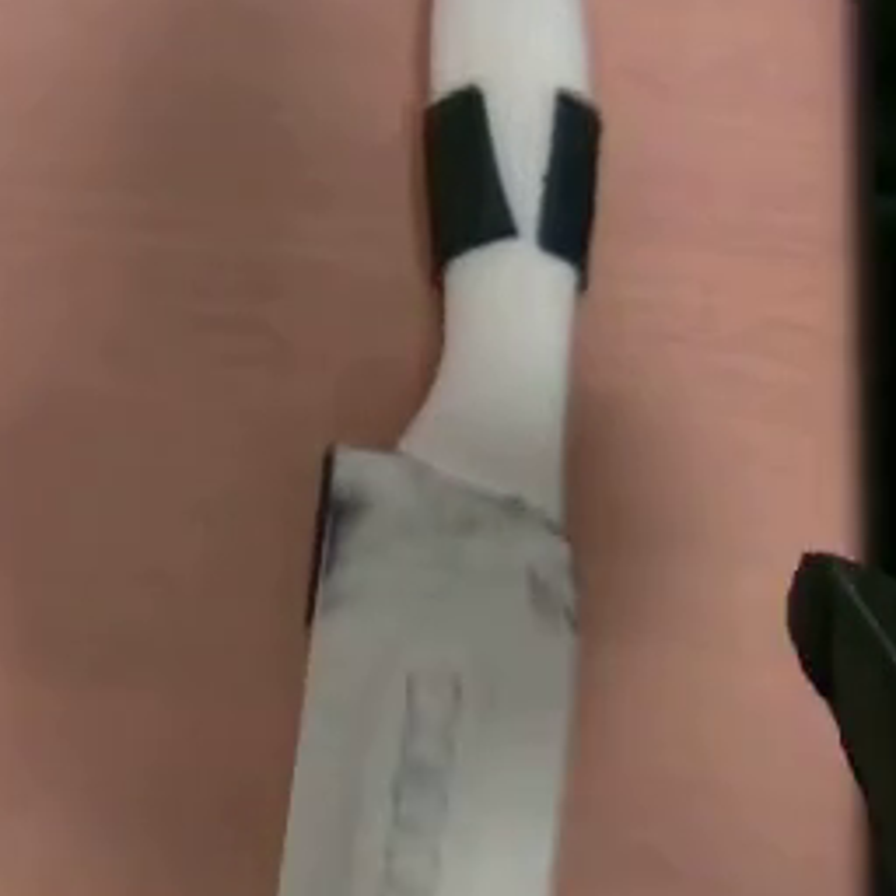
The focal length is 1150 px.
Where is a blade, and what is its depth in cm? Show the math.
Position in the image: (439, 859)
Endpoints: (288, 829), (552, 859)
Size in pixels = sqrt((552 - 288)^2 + (859 - 829)^2) = 266 px
Physical size ≈ 4.6 cm
Distance = focal length * physical size / size in pixels = 1150 * 4.6 / 266 = 19.9 cm
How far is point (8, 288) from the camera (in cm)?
23.3
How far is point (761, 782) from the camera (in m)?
0.21
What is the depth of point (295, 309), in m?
0.23
